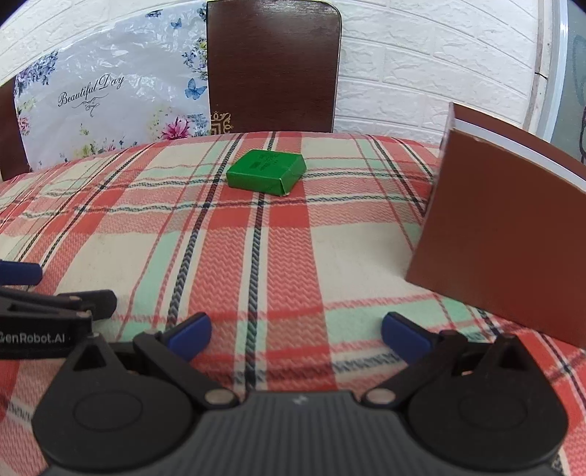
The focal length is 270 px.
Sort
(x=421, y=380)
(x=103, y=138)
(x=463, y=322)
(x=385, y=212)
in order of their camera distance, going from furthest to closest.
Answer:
1. (x=103, y=138)
2. (x=385, y=212)
3. (x=463, y=322)
4. (x=421, y=380)

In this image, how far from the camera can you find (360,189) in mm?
254

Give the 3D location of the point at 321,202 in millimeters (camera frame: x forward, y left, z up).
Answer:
(237, -18, 44)

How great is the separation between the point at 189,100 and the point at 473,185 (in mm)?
413

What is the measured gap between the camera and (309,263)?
0.585ft

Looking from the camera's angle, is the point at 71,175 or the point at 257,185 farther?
the point at 71,175

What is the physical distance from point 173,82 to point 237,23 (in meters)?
0.14

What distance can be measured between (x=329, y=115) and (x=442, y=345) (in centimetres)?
40.3

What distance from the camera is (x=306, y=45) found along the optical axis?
12.67 inches

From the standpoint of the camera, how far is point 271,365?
0.12 m

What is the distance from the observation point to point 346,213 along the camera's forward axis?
22.5cm

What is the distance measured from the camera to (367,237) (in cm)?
20.0

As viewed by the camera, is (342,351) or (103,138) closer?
(342,351)

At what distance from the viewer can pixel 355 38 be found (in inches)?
13.08

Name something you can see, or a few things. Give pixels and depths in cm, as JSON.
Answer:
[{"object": "brown box", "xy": [509, 234], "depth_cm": 11.3}]

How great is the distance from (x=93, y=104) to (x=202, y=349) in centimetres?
48.2

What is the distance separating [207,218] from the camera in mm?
214

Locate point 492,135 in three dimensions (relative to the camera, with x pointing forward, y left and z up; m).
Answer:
(0.211, -0.199, 0.121)
